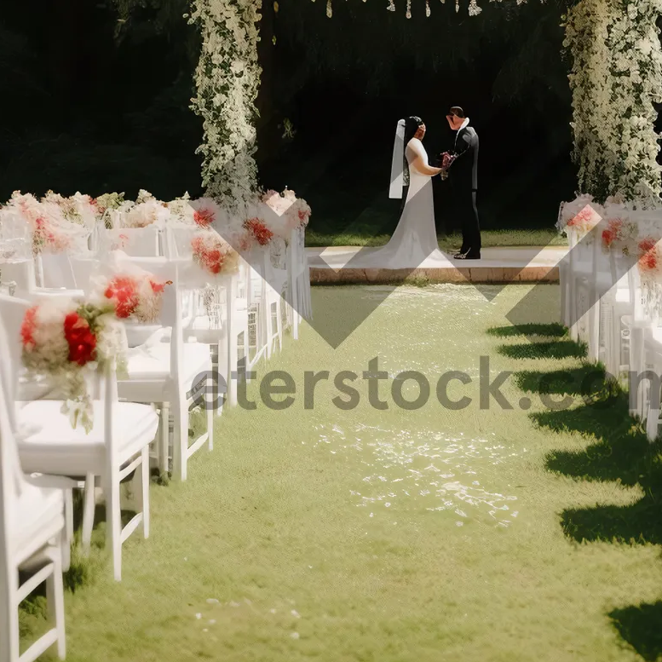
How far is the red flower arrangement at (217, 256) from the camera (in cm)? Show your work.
Endpoints: (193, 236), (234, 274)
Physical span ≈ 29.0 cm
Apparent span = √((234 − 193)² + (274 − 236)²) = 56 px
Focal length ≈ 1100 px
Distance from the camera = focal length × physical span ÷ apparent span = 1100 × 29.0 ÷ 56 = 569.6 cm
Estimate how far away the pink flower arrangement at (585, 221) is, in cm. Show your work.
Endpoints: (568, 239), (599, 213)
Physical span ≈ 28.0 cm
Apparent span = √((599 − 568)² + (239 − 213)²) = 40 px
Distance from the camera = focal length × physical span ÷ apparent span = 1100 × 28.0 ÷ 40 = 770.0 cm
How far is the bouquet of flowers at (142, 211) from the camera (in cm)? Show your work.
Endpoints: (148, 192), (126, 227)
Physical span ≈ 30.1 cm
Apparent span = √((148 − 126)² + (227 − 192)²) = 41 px
Distance from the camera = focal length × physical span ÷ apparent span = 1100 × 30.1 ÷ 41 = 807.6 cm
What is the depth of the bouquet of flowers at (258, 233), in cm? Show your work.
Endpoints: (247, 218), (268, 244)
Physical span ≈ 20.7 cm
Apparent span = √((268 − 247)² + (244 − 218)²) = 33 px
Distance from the camera = focal length × physical span ÷ apparent span = 1100 × 20.7 ÷ 33 = 690.0 cm
